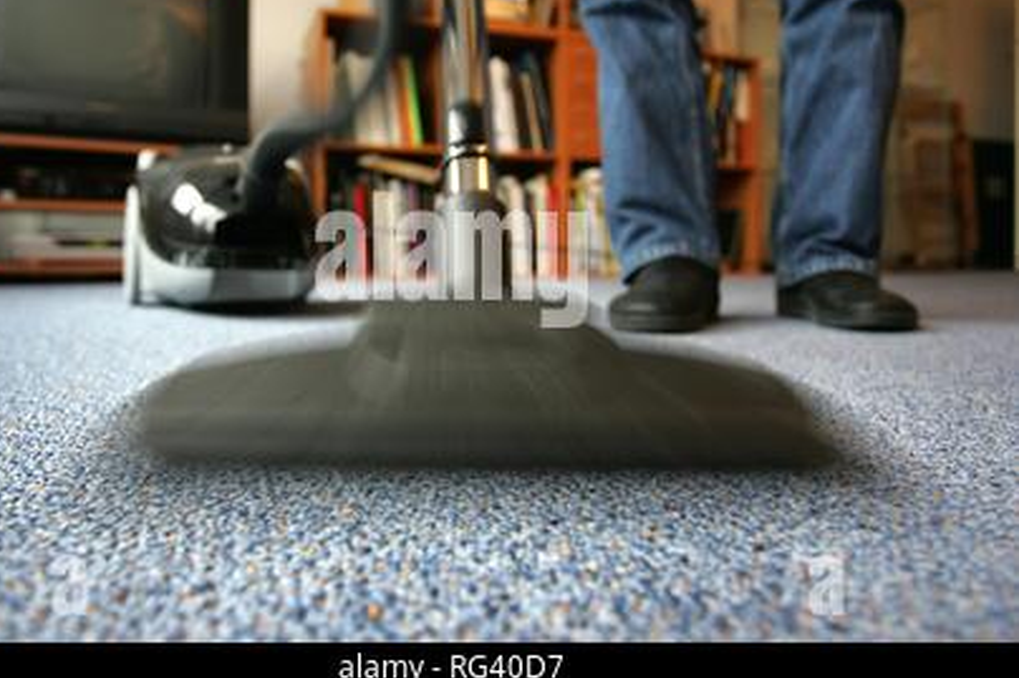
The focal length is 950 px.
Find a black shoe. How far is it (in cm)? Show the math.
Location: (848, 303)
Edge pixels: (780, 293), (916, 316)
Size in pixels = √((916 - 780)² + (316 - 293)²) = 138 px
Actual size ≈ 17.2 cm
Distance from the camera = focal length × actual size / size in pixels = 950 × 17.2 / 138 = 118.4 cm
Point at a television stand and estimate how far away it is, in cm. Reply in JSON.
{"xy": [44, 205], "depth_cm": 228.9}
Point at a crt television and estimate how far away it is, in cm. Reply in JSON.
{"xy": [84, 31], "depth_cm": 226.8}
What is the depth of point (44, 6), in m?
2.244
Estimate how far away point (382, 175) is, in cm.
253.3
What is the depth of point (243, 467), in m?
0.667
